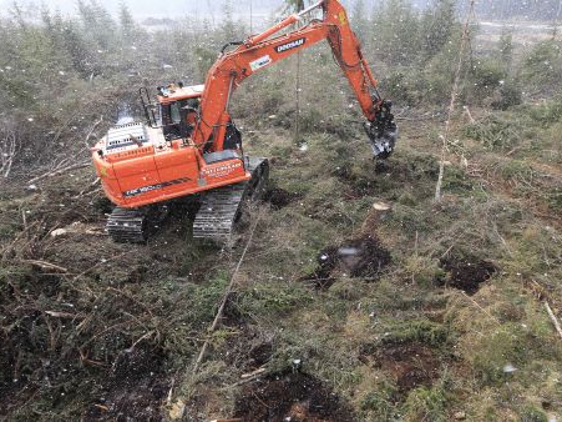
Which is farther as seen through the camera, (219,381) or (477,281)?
(477,281)

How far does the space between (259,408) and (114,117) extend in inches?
507

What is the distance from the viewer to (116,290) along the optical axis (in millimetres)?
6497

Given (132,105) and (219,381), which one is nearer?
(219,381)

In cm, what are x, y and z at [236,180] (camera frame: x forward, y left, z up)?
(848, 87, 60)

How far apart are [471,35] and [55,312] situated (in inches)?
753

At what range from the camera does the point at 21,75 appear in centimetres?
1394

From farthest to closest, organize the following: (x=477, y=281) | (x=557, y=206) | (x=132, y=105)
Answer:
(x=132, y=105) > (x=557, y=206) > (x=477, y=281)

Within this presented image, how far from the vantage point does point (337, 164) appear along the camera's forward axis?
1091 cm

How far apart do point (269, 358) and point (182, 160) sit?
4089 millimetres

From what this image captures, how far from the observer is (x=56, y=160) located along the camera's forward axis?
12.0 meters

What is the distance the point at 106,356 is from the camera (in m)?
5.81

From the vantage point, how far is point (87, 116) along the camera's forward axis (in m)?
15.0

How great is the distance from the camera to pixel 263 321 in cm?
630

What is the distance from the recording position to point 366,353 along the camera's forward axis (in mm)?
5644

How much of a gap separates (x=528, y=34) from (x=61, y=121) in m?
37.6

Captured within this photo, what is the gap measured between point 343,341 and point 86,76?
63.1 feet

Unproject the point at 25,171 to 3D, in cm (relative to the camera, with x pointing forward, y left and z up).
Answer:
(1126, 646, 100)

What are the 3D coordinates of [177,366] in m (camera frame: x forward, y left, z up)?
(5.65, 1.34, -2.02)

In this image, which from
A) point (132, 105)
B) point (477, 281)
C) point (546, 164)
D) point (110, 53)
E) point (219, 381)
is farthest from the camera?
point (110, 53)

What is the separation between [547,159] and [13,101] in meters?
15.6

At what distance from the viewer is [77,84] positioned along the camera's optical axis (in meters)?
16.8

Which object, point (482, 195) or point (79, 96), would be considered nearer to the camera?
point (482, 195)
